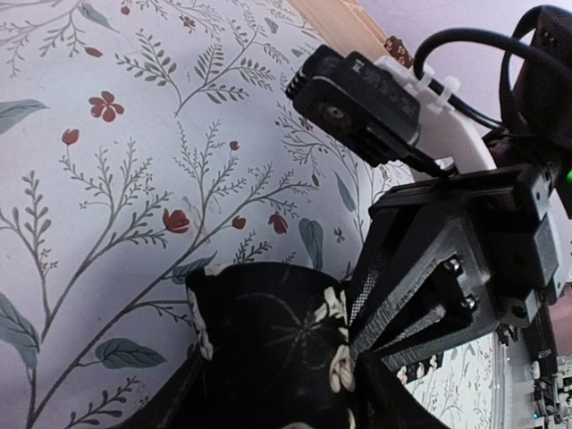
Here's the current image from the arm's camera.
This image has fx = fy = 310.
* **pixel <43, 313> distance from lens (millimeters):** 69
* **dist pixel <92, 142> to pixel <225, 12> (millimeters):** 183
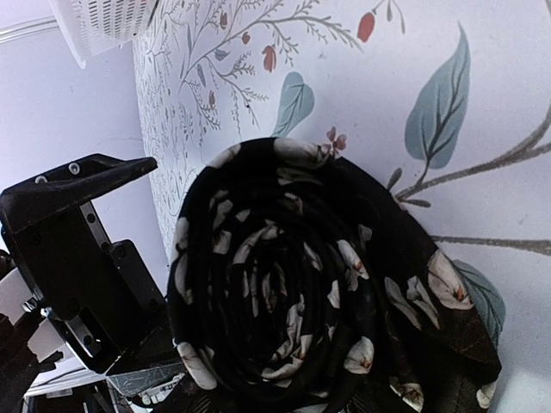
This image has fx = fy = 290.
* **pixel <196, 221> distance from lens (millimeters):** 77
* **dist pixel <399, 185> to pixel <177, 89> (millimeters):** 244
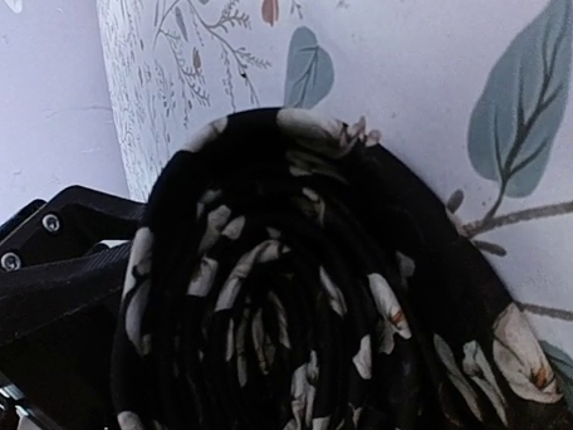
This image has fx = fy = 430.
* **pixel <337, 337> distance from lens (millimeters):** 83
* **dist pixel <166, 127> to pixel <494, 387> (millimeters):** 247
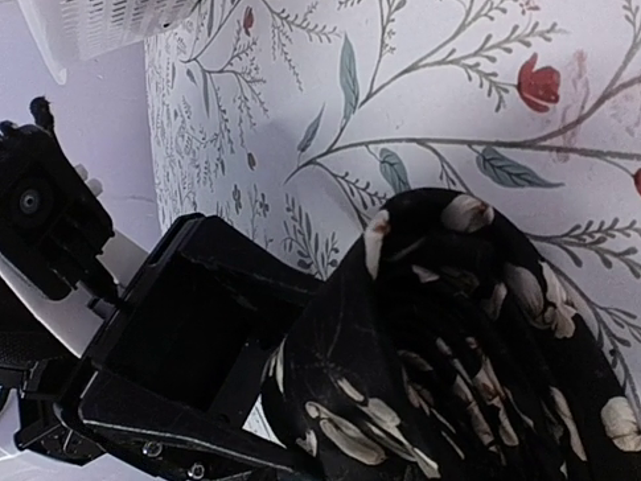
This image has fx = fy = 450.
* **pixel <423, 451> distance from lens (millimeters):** 75
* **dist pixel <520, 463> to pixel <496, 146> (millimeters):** 69
